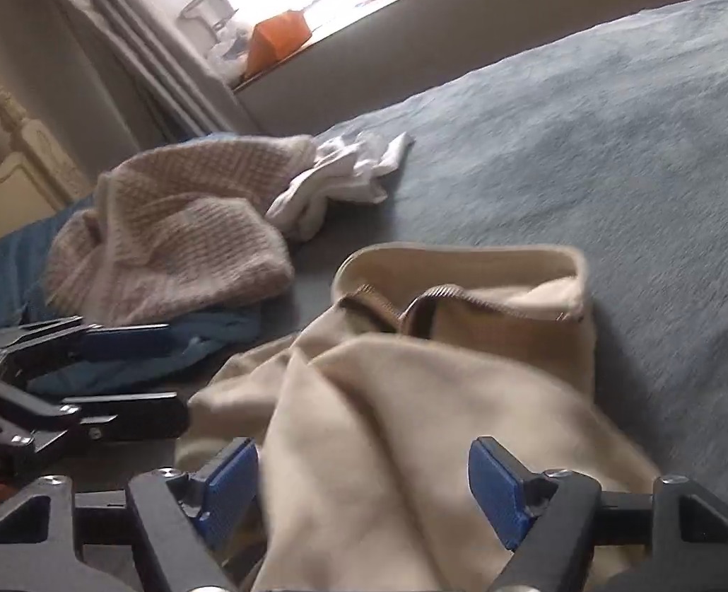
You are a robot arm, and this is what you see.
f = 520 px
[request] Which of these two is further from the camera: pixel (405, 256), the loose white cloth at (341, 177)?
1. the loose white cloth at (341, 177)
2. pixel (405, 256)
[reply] 1. the loose white cloth at (341, 177)
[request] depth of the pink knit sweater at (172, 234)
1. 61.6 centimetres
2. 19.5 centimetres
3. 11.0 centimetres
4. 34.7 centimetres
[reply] 1. 61.6 centimetres
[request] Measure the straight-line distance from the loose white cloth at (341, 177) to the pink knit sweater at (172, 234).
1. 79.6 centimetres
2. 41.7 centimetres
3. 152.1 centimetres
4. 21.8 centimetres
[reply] 4. 21.8 centimetres
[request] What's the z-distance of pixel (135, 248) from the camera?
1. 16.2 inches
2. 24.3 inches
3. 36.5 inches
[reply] 2. 24.3 inches
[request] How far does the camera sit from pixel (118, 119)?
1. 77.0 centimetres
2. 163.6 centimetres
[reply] 2. 163.6 centimetres
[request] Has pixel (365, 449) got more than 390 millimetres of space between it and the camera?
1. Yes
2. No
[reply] 2. No
